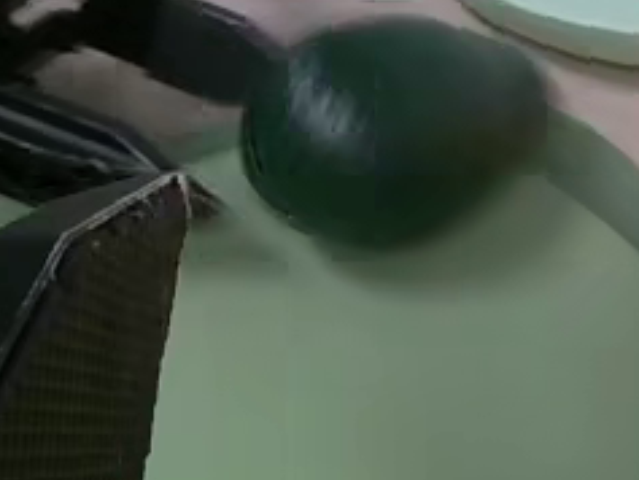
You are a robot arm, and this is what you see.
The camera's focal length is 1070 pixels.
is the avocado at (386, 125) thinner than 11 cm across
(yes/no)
Yes.

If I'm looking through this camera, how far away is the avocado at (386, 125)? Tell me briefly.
From the viewpoint of this photo, the avocado at (386, 125) is 25.0 cm away.

